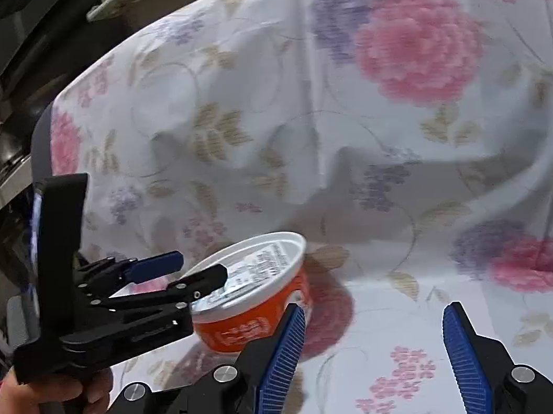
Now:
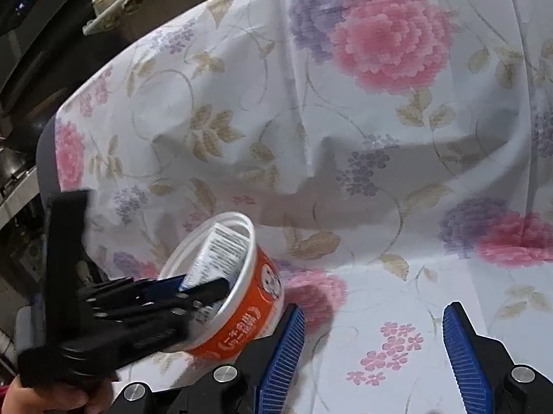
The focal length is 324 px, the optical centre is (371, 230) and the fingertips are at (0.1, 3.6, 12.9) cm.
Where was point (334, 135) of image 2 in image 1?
[351, 145]
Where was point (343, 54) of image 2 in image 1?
[366, 58]
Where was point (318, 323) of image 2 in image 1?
[325, 344]
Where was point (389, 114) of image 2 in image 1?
[412, 127]
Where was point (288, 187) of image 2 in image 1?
[297, 197]
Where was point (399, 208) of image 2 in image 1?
[414, 226]
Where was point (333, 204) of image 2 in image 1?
[344, 218]
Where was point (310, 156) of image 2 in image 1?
[323, 165]
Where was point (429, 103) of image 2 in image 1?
[455, 118]
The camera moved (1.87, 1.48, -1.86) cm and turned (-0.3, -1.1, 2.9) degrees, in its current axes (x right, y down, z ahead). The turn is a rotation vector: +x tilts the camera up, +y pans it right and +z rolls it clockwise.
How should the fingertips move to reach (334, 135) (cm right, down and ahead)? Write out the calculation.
Same point in image 1: (351, 145)
Lens distortion: small
With the camera's turn undone = (351, 145) rotated by (0.3, 1.1, -2.9) degrees = (353, 144)
Shift in x = 353 - 334 = 19 px
Pixels from centre = 353 - 371 = -18 px
Depth = (focal length · move right - pixels from centre · move ahead) / shift = (324 · 1.87 - (-18) · (-1.86)) / 19 = (605.88 - 33.48) / 19 = 572.4 / 19 = 30.1 cm
Right of the camera ≈ -3.6 cm
Down from the camera ≈ -9.2 cm
Offset = (right, down, depth) - fingertips = (-3.6, -9.2, 30.1) - (0.1, 3.6, 12.9) = (-3.7, -12.8, 17.2) cm
Would closing now pinch that exact spot? no
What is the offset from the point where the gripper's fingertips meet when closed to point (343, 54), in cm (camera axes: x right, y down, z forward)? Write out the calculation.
Same point in image 1: (366, 58)
Lens distortion: too large to triangulate
Depth ≈ 26.4 cm
Right of the camera ≈ -2.5 cm
Down from the camera ≈ -16.2 cm
Offset = (right, down, depth) - fingertips = (-2.5, -16.2, 26.4) - (0.1, 3.6, 12.9) = (-2.6, -19.8, 13.5) cm
Would closing now pinch that exact spot? no
